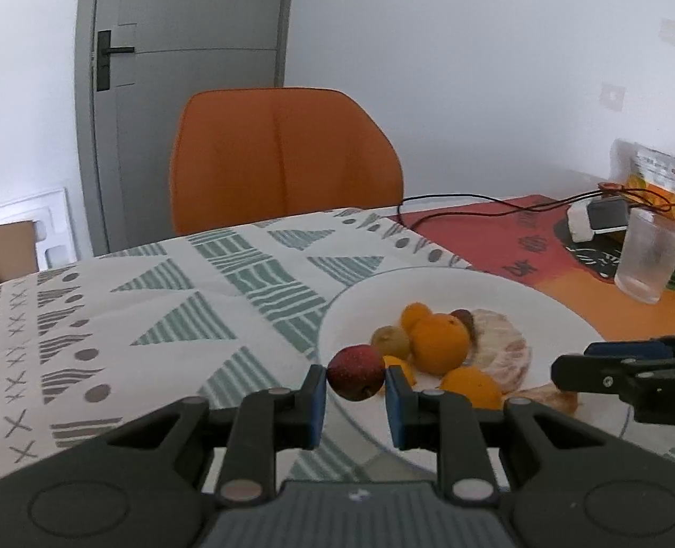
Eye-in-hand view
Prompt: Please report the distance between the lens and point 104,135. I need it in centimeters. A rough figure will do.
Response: 124 centimeters

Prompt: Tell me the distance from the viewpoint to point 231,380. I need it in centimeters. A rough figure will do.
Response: 24 centimeters

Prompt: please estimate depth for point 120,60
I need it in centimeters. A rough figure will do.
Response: 115 centimeters

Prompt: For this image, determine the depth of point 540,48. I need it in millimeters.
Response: 676 millimeters

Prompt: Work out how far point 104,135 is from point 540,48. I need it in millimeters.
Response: 1434 millimeters

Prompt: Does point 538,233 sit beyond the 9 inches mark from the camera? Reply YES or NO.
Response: YES

